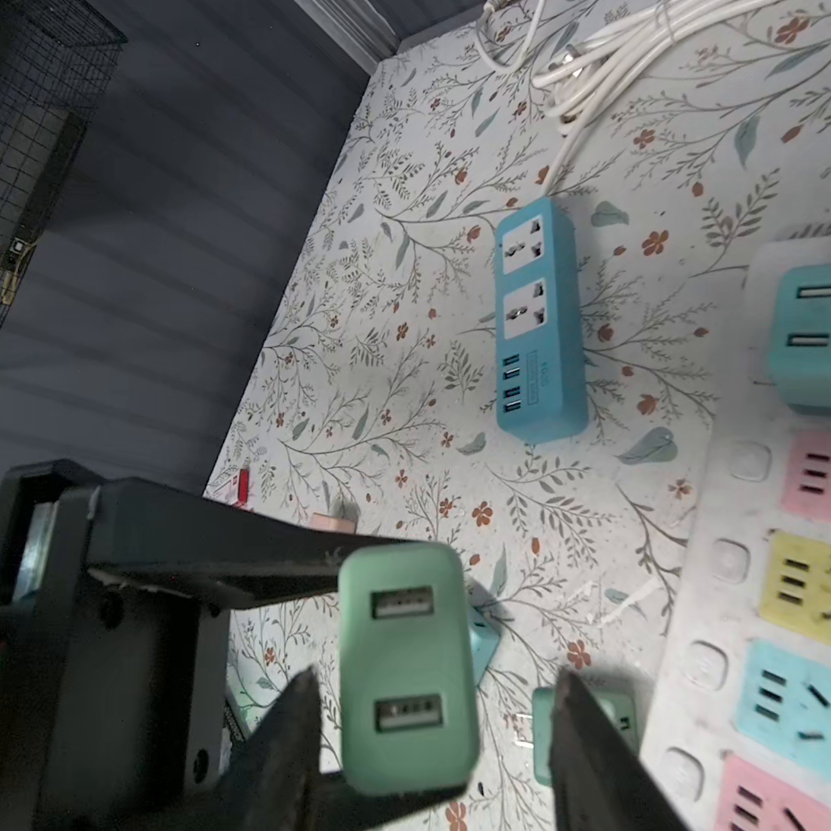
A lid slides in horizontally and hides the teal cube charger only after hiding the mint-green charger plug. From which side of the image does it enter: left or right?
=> Left
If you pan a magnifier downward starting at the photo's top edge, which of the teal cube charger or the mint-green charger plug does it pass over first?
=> The teal cube charger
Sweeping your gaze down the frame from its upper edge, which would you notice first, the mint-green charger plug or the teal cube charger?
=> The teal cube charger
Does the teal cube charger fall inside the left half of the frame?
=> No
